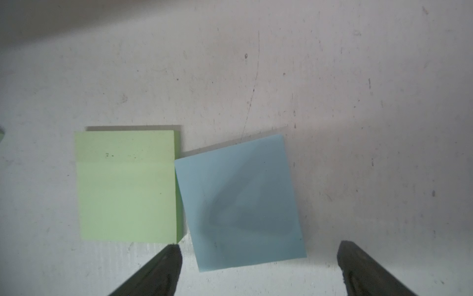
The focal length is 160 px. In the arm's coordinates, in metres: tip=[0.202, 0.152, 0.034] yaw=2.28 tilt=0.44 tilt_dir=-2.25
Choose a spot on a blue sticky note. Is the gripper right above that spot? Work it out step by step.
Blue sticky note: at (235, 185)
Spot straight below the gripper: (255, 233)
Error right in the image ≈ -0.013 m
Error up in the image ≈ 0.031 m
Image right, in the arm's axes = (cos(yaw), sin(yaw)) = (cos(2.28), sin(2.28)) = (-0.651, 0.759)
Image up, in the arm's axes = (-sin(yaw), cos(yaw)) = (-0.759, -0.651)
Move = error right × image right + error up × image up = -0.013 × (-0.651, 0.759) + 0.031 × (-0.759, -0.651) = (-0.015, -0.030) m
New position = tip + move = (0.202, 0.152) + (-0.015, -0.030) = (0.187, 0.122) m
Distance to move = √((-0.015)² + (-0.030)²) = 0.034 m
Lined up (within 0.02 m)? 0.034 ≥ 0.02, so no
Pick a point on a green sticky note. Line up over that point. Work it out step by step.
Green sticky note: at (130, 204)
Spot straight below the gripper: (255, 233)
Error right in the image ≈ -0.093 m
Error up in the image ≈ 0.014 m
Image right, in the arm's axes = (cos(yaw), sin(yaw)) = (cos(2.28), sin(2.28)) = (-0.651, 0.759)
Image up, in the arm's axes = (-sin(yaw), cos(yaw)) = (-0.759, -0.651)
Move = error right × image right + error up × image up = -0.093 × (-0.651, 0.759) + 0.014 × (-0.759, -0.651) = (0.050, -0.080) m
New position = tip + move = (0.202, 0.152) + (0.050, -0.080) = (0.252, 0.072) m
Distance to move = √(0.050² + (-0.080)²) = 0.094 m
Lined up before moving (within 0.02 m)? 0.094 ≥ 0.02, so no
